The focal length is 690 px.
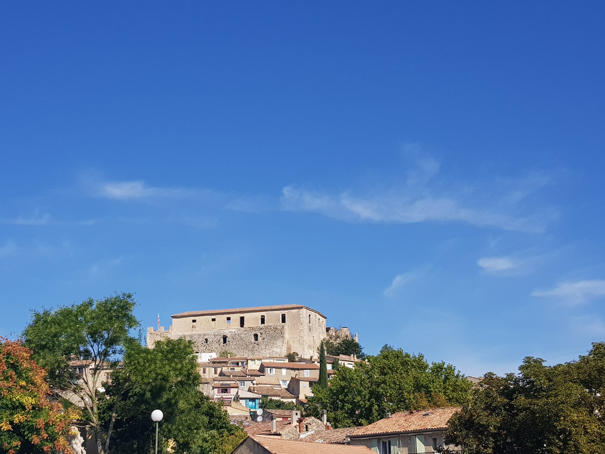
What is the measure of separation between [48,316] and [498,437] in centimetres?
2796

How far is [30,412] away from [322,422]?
27696 millimetres

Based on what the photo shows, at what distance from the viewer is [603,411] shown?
92.7ft

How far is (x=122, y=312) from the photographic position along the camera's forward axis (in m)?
43.5

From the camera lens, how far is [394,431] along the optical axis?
4016 centimetres

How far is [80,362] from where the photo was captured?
4487 cm

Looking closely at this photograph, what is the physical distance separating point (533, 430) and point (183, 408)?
71.1 feet

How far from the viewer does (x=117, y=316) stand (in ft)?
142

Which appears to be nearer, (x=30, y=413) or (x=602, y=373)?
(x=602, y=373)

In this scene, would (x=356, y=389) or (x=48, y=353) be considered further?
(x=356, y=389)

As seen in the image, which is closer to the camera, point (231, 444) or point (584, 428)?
point (584, 428)

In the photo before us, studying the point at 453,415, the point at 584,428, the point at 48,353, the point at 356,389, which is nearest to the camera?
the point at 584,428

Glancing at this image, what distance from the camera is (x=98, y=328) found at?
1650 inches

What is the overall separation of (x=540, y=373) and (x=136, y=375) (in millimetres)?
23603

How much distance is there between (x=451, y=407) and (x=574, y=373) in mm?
13651

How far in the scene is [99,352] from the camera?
43.0 metres

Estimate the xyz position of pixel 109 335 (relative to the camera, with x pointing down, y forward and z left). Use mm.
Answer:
(6760, 42933, 12042)

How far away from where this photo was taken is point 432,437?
38.5m

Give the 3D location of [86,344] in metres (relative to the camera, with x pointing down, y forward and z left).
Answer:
(7.20, 42.24, 13.27)

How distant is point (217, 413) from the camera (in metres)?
48.7

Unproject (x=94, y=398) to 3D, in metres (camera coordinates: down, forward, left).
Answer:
(10.64, 42.71, 12.92)

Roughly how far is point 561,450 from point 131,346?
26437 mm

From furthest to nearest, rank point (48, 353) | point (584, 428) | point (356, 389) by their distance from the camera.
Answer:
point (356, 389) > point (48, 353) > point (584, 428)
